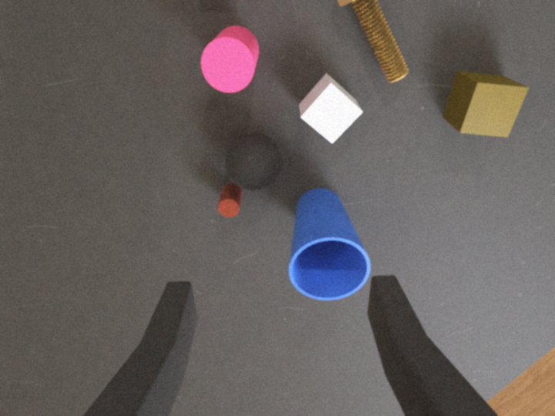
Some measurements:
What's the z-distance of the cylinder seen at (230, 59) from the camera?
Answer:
28.8 centimeters
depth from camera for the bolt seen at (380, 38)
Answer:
32.4 centimeters
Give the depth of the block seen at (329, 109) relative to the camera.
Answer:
33.9 centimeters
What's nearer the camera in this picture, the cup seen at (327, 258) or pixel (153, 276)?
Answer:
the cup seen at (327, 258)
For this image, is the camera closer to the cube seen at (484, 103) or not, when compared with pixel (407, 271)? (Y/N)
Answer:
Y
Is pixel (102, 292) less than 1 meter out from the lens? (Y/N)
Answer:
Y
